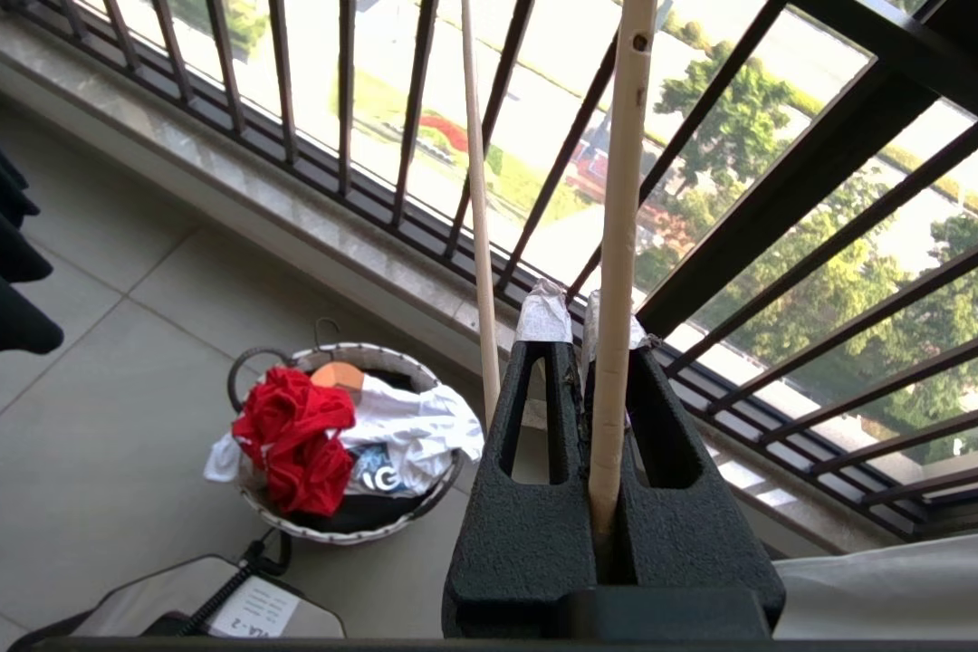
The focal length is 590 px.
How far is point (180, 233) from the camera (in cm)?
140.8
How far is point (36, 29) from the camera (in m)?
1.244
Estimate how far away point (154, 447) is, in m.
1.217
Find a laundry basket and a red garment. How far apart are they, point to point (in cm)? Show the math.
Laundry basket: at (414, 366), depth ≈ 108.8 cm
Red garment: at (292, 435), depth ≈ 87.6 cm
Offset across the image ≈ 16.6 cm
Depth offset = 108.8 - 87.6 = 21.2 cm
Straight-line distance = √(offset across the image² + depth offset²) = √(16.6² + 21.2²) = 26.9 cm
